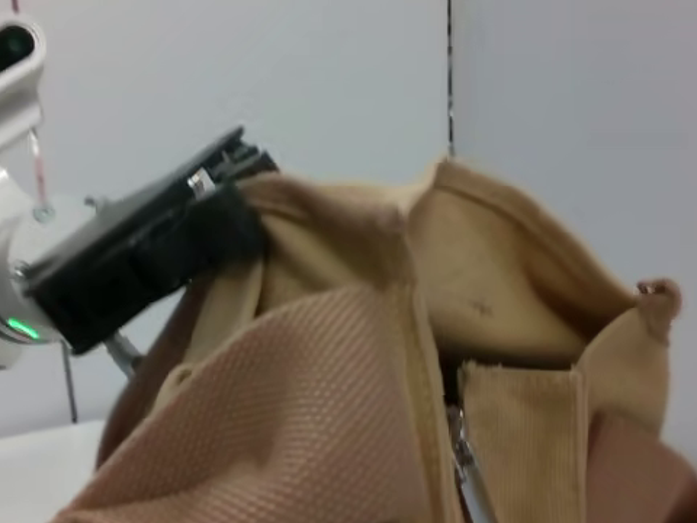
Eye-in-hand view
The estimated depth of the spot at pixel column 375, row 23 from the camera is 34.1in.
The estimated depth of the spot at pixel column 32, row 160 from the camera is 30.5in.
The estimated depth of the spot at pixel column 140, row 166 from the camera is 32.0in.
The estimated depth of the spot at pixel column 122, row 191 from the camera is 31.9in.
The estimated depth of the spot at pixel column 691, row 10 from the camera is 25.1in.
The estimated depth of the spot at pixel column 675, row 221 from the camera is 27.0in.
